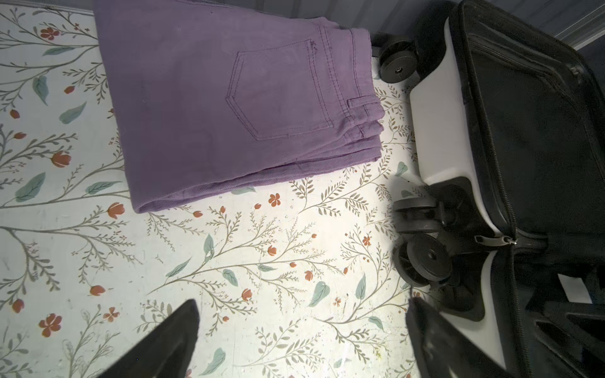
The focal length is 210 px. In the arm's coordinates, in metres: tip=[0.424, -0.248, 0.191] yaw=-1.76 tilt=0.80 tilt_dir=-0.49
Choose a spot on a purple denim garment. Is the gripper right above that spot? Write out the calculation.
Purple denim garment: at (246, 103)
Where the gripper would land: (259, 277)
Offset right in the image ≈ -0.029 m
Offset up in the image ≈ 0.201 m
Image right, in the arm's axes = (cos(yaw), sin(yaw)) = (cos(-1.76), sin(-1.76)) = (-0.188, -0.982)
Image up, in the arm's axes = (-sin(yaw), cos(yaw)) = (0.982, -0.188)
Move = offset right × image right + offset up × image up = -0.029 × (-0.188, -0.982) + 0.201 × (0.982, -0.188) = (0.203, -0.009) m
Target = tip + move = (0.424, -0.248) + (0.203, -0.009) = (0.627, -0.257) m
Length of the move = √(0.203² + (-0.009)²) = 0.203 m
Lined up (within 0.02 m)? 0.203 ≥ 0.02, so no
